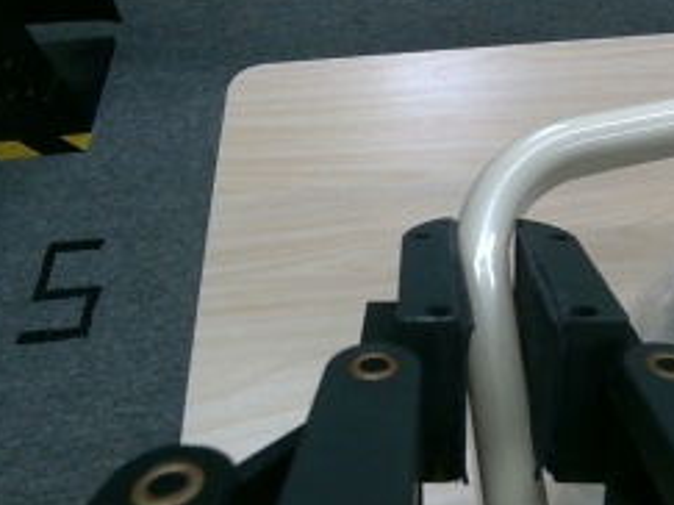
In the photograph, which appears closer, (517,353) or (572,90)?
(517,353)

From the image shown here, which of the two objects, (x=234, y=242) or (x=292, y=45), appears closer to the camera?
(x=234, y=242)

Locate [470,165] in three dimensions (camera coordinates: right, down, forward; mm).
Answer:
(83, -54, 365)

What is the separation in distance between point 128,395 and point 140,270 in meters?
0.230

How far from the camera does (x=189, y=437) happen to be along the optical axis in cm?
30.2

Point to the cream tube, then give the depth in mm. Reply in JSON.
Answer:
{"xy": [495, 312], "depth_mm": 92}

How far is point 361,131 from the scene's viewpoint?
391 mm

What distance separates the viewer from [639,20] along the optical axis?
1.334 metres

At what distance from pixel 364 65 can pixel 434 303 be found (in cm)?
37.4

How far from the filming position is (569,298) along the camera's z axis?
7.7cm

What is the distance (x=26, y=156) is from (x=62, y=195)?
14.9cm

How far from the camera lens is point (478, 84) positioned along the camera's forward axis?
401mm

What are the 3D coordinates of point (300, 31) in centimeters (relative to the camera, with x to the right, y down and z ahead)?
(-8.3, -52.8, 144.9)

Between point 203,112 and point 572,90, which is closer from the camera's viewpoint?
point 572,90

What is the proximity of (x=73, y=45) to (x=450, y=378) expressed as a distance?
5.336ft

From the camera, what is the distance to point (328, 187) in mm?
370

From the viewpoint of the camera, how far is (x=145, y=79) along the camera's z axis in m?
1.416

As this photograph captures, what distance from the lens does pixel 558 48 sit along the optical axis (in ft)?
1.343
